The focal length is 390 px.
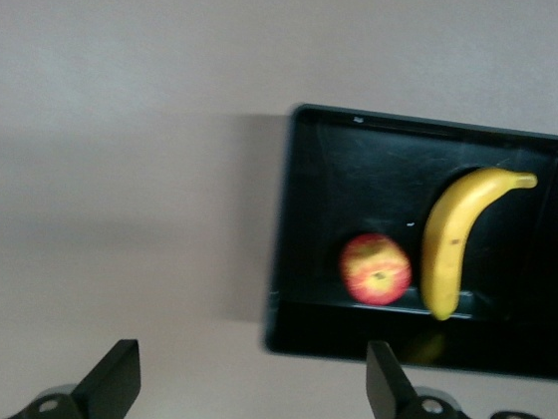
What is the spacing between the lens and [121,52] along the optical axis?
1.348 feet

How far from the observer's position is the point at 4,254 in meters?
0.466

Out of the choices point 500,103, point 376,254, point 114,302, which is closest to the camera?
point 376,254

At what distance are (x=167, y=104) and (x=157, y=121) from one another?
22 mm

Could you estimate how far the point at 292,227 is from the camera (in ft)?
1.494

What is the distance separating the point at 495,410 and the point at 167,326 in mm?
455

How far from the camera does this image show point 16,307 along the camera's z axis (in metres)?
0.483

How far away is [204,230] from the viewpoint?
45.8 cm

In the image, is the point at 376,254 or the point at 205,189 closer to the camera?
the point at 376,254

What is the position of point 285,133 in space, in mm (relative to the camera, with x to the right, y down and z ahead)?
(7, -84, 430)

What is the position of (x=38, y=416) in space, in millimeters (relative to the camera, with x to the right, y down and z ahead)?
(-63, 54, 98)

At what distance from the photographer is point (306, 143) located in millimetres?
432

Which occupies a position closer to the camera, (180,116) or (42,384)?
(180,116)

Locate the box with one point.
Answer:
[284,221]

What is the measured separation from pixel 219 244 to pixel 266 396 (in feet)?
0.728

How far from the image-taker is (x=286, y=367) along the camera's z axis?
50.3 centimetres

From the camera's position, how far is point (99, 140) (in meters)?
0.432

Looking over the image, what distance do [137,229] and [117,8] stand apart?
0.240 meters
